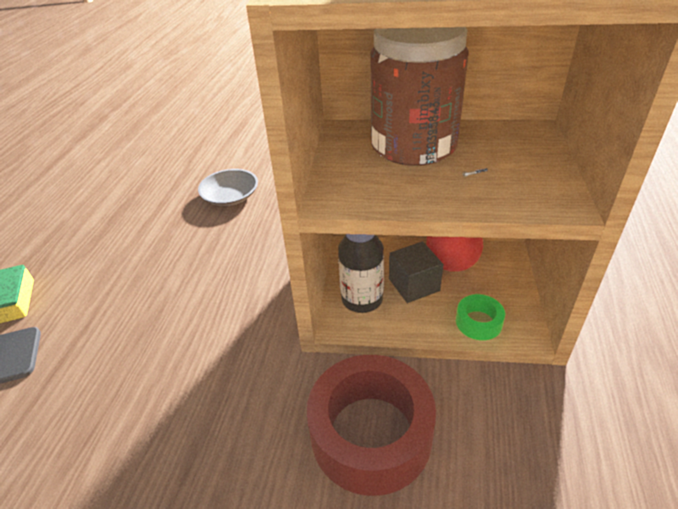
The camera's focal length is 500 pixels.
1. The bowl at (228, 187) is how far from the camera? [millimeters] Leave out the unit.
792
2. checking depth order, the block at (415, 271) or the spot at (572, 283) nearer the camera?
spot at (572, 283)
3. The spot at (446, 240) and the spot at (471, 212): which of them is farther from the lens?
spot at (446, 240)
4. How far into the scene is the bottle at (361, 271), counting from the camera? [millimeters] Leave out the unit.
525
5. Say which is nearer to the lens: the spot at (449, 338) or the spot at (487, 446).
spot at (487, 446)
